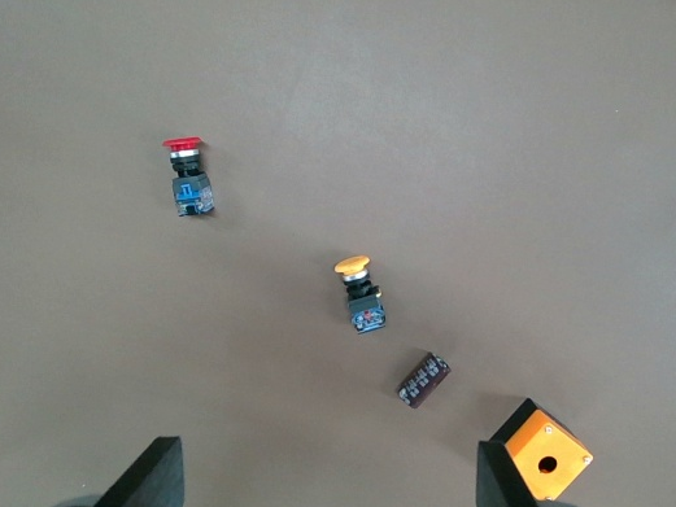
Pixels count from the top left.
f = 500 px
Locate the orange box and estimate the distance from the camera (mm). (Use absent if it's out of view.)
(545, 451), 530 mm
